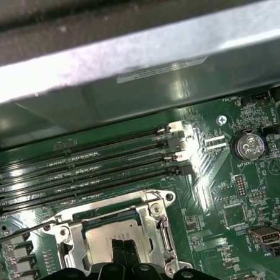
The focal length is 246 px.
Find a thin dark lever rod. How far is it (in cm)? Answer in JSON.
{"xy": [4, 238], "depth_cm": 18.1}
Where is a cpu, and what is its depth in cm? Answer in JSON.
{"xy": [96, 242], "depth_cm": 17.6}
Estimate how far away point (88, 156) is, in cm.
18.2
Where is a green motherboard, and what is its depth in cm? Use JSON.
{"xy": [233, 204], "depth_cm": 18.4}
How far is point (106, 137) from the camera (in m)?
0.18
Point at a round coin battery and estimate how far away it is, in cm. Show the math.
Position in the image: (248, 145)
Opposite edges: (232, 147), (265, 147)
Span in pixels = 265 - 232 = 33 px
Real span ≈ 2.4 cm
Depth = focal length * real span / span in pixels = 246 * 2.4 / 33 = 17.9 cm
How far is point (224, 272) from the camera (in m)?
0.18
